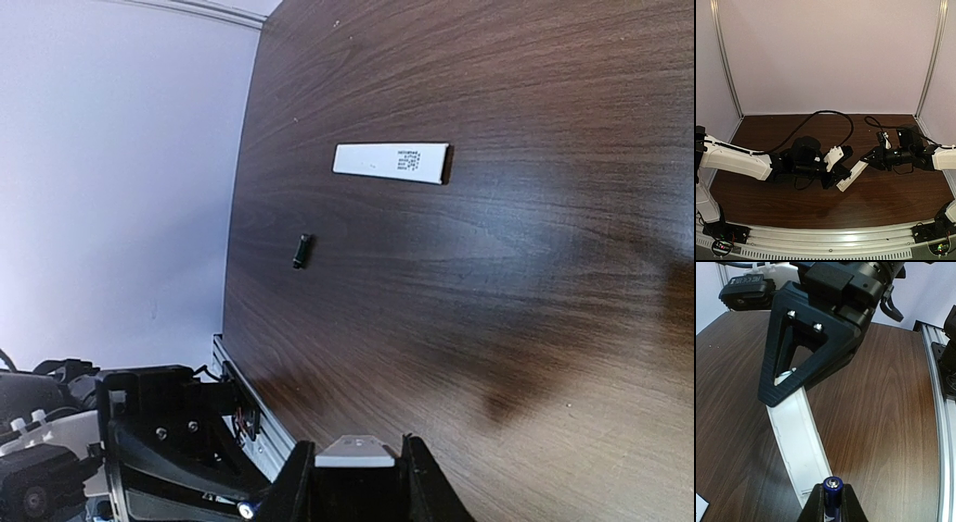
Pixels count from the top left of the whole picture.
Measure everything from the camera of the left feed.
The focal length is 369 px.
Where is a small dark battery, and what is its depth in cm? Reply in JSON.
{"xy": [303, 250], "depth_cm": 41.1}
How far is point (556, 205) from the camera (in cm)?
17.7
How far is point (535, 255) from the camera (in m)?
0.188
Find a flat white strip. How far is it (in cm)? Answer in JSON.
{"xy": [390, 163], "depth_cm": 29.4}
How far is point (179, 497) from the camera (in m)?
0.137
